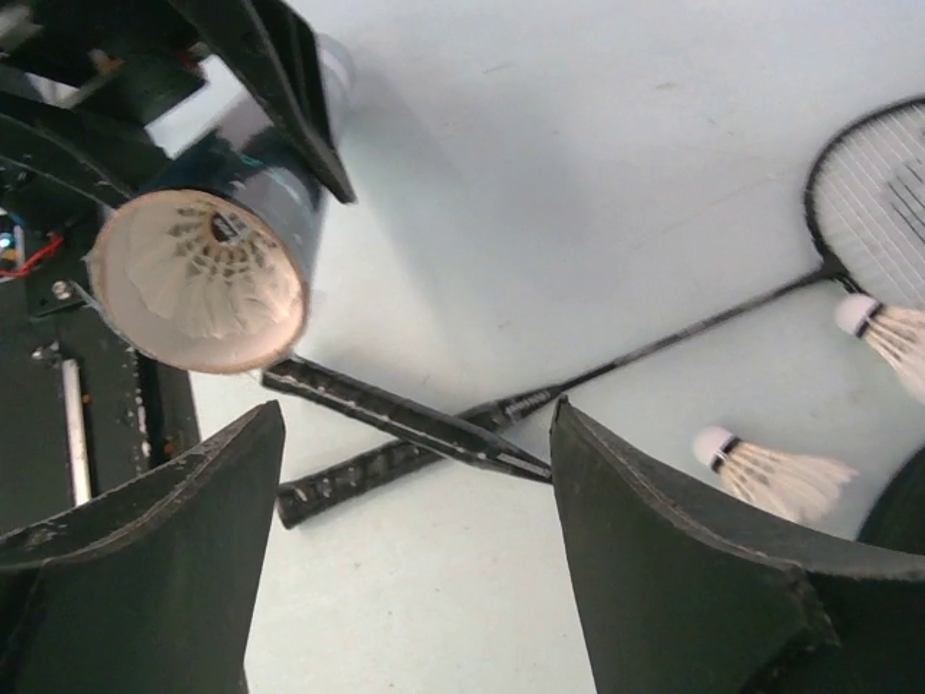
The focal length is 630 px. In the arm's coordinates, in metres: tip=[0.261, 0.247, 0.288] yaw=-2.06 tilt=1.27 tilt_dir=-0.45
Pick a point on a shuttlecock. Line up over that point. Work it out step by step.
Shuttlecock: pixel (784, 483)
Where the gripper would land: (467, 528)
Error right in the picture ≈ 0.182 m
Error up in the picture ≈ 0.016 m
Picture right, in the arm's axes = (cos(yaw), sin(yaw)) = (cos(-2.06), sin(-2.06)) = (-0.470, -0.883)
Picture up, in the arm's axes = (-sin(yaw), cos(yaw)) = (0.883, -0.470)
Move = error right × picture right + error up × picture up = 0.182 × (-0.470, -0.883) + 0.016 × (0.883, -0.470) = (-0.071, -0.168) m
Goal = tip + move = (0.261, 0.247) + (-0.071, -0.168) = (0.190, 0.079) m
Length of the move = √((-0.071)² + (-0.168)²) = 0.182 m
Already lined up (within 0.02 m)? 0.182 ≥ 0.02, so no
